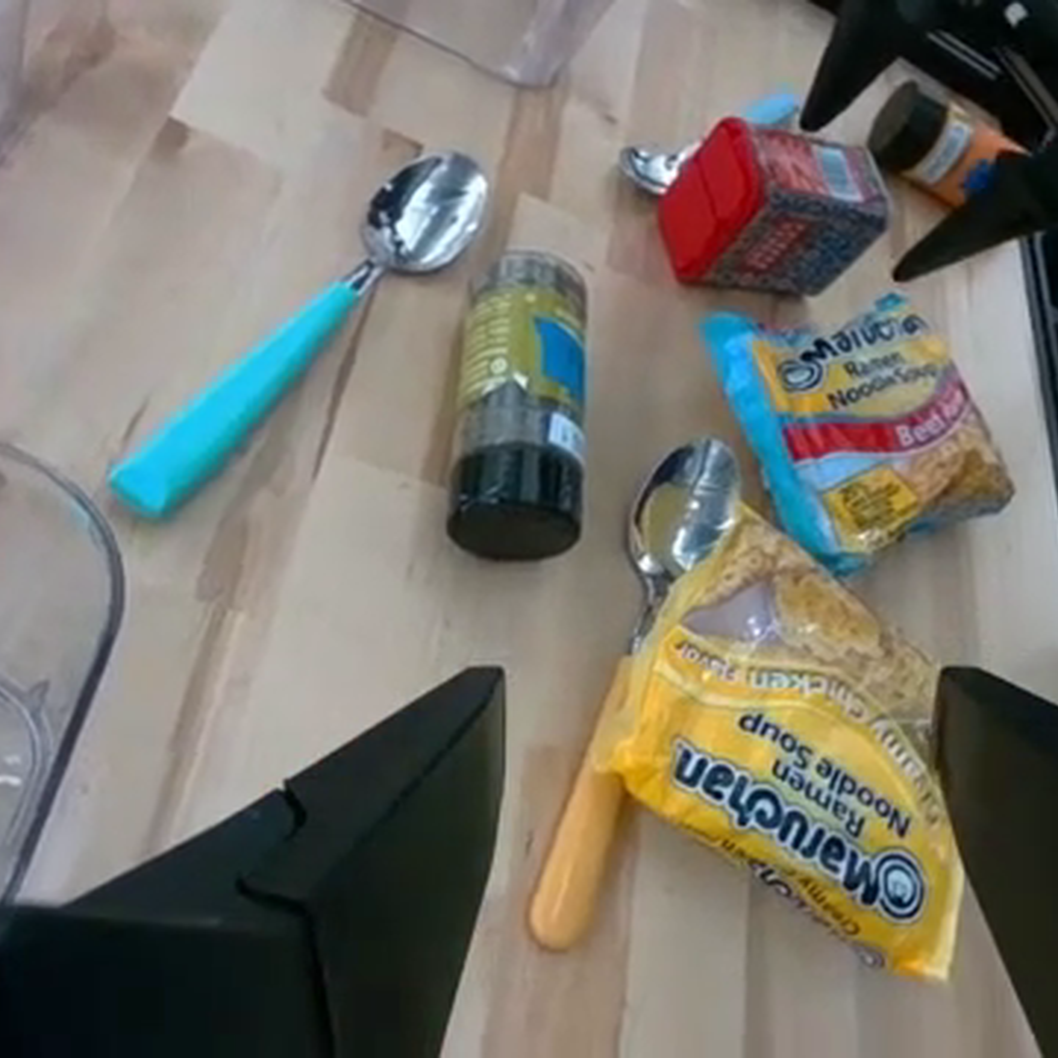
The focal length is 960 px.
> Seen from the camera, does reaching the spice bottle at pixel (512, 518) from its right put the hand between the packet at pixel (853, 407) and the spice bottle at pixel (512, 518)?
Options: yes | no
yes
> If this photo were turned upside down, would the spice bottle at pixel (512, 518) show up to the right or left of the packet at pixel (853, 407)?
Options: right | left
right
